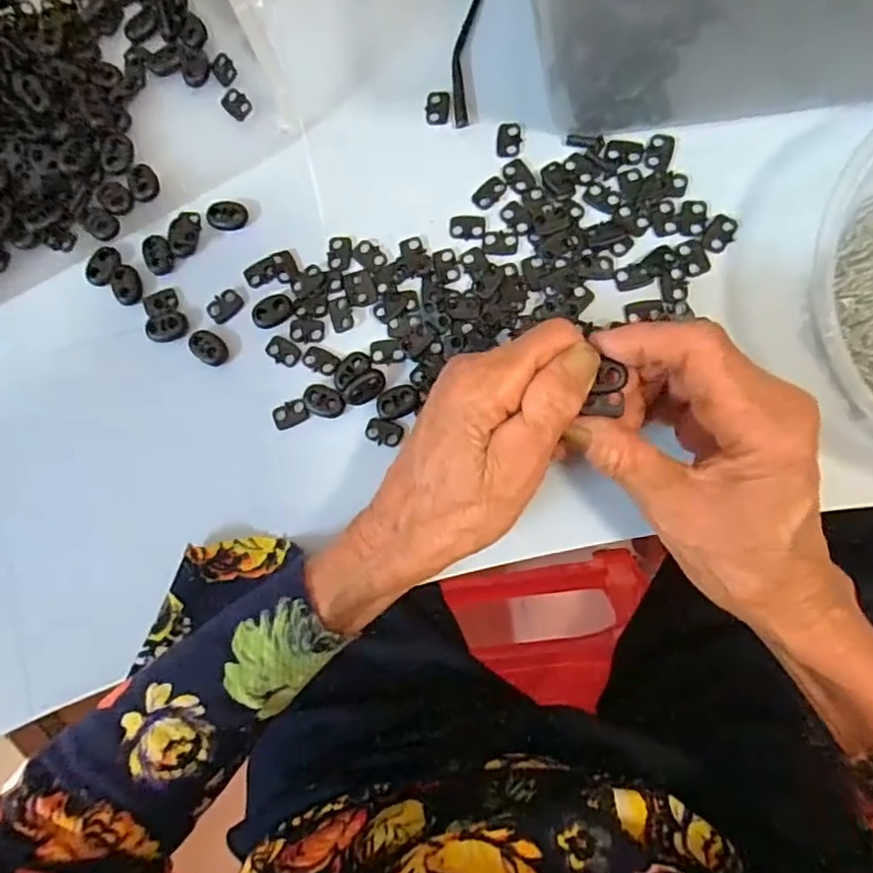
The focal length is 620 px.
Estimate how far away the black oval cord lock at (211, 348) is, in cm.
32.1
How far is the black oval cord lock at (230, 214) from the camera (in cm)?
33.0
